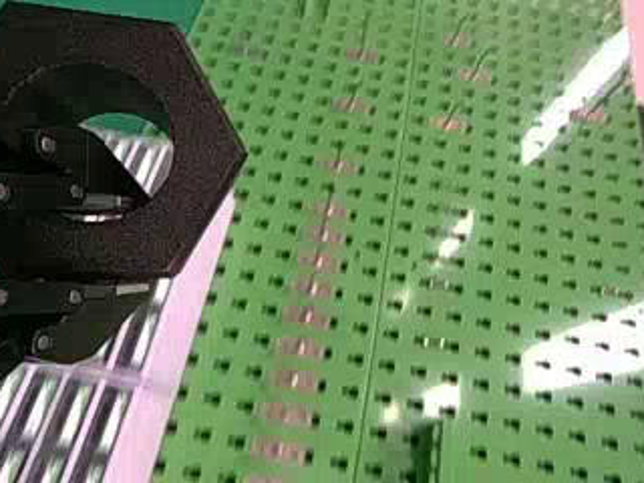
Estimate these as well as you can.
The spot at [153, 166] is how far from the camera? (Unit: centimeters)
62.0 centimetres
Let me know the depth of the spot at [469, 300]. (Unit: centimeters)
72.6 centimetres
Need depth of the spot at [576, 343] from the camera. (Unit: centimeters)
71.2 centimetres
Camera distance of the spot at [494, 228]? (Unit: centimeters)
78.8 centimetres
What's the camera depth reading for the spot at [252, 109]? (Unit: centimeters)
87.3 centimetres
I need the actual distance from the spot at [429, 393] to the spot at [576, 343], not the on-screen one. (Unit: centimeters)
27.1 centimetres
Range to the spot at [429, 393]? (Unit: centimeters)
65.7 centimetres
